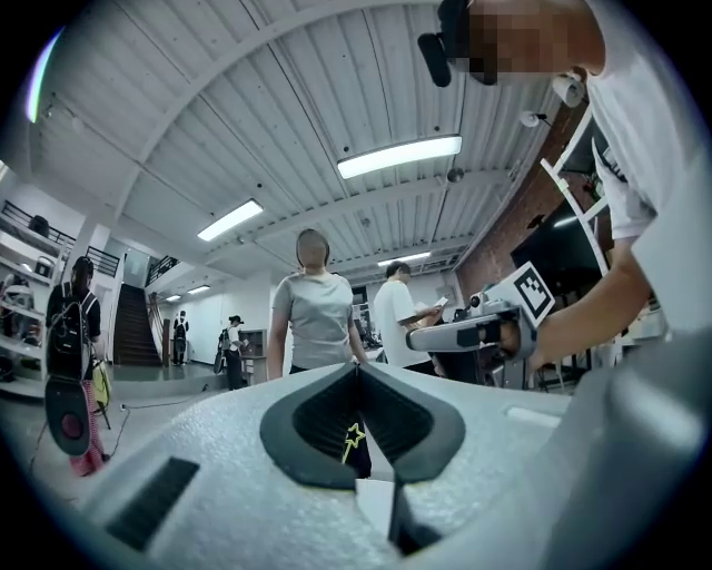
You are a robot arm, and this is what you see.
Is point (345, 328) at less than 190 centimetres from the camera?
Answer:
yes
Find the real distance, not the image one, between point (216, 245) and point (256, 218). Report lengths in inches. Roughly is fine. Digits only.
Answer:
54
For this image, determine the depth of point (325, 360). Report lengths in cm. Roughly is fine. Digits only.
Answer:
75
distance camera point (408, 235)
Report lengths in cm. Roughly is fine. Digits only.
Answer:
366
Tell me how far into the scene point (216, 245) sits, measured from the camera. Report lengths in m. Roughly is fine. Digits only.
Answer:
2.91
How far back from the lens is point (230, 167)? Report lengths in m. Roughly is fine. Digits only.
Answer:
1.51
